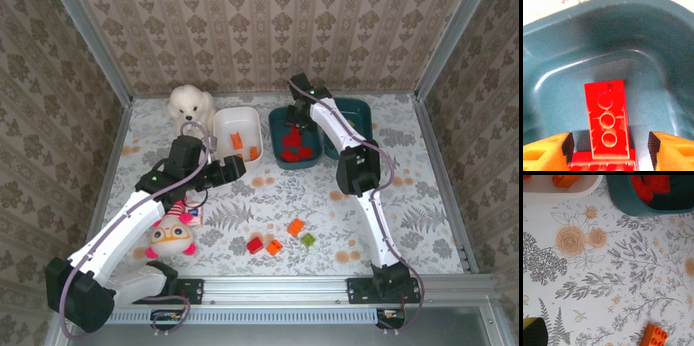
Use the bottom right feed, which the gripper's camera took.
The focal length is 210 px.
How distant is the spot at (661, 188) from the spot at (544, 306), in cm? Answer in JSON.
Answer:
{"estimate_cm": 27.0}
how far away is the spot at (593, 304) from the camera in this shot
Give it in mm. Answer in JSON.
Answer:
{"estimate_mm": 303}
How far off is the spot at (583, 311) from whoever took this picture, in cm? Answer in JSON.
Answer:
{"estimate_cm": 29.4}
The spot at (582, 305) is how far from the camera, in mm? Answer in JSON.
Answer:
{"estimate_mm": 294}
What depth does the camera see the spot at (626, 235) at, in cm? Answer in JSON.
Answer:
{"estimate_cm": 34.4}
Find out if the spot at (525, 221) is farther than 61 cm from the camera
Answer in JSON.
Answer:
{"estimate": false}
